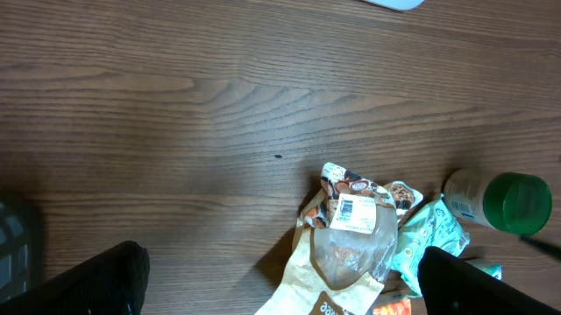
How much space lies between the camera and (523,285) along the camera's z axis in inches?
16.33

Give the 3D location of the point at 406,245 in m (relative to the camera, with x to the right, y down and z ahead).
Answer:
(0.149, 0.104, 0.338)

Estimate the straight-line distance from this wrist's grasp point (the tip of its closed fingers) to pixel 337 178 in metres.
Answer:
0.195

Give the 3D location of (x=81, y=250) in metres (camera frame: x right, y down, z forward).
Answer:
(-0.203, 0.094, 0.285)

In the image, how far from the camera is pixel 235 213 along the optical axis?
317mm

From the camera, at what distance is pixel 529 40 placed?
1.286ft

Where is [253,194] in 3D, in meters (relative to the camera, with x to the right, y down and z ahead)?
(-0.031, 0.041, 0.321)

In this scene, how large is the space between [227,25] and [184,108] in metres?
0.101

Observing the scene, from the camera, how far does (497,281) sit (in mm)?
70

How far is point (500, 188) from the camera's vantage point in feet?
1.007

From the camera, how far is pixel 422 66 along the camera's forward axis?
1.173ft

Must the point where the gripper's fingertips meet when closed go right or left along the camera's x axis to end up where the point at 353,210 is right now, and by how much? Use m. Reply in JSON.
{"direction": "right", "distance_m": 0.075}

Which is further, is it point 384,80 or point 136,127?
point 384,80

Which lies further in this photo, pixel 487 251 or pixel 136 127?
pixel 487 251

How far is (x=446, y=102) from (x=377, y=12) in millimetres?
146

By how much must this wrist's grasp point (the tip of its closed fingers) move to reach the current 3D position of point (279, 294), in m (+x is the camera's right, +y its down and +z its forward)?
(-0.001, 0.093, 0.168)

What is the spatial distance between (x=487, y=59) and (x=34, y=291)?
1.598ft

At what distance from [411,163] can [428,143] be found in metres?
0.034

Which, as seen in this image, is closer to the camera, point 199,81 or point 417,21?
point 199,81

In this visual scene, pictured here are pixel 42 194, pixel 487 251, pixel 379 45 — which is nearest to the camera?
pixel 42 194

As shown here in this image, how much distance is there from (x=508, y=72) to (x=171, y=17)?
1.437ft

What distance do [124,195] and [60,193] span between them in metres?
0.058

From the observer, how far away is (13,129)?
267 millimetres

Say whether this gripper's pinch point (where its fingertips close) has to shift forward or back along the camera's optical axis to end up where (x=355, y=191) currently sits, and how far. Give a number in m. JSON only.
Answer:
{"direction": "forward", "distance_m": 0.197}

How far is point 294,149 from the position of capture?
328 mm

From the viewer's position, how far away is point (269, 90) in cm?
31.8

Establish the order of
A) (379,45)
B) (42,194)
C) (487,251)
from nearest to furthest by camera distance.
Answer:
(42,194)
(379,45)
(487,251)
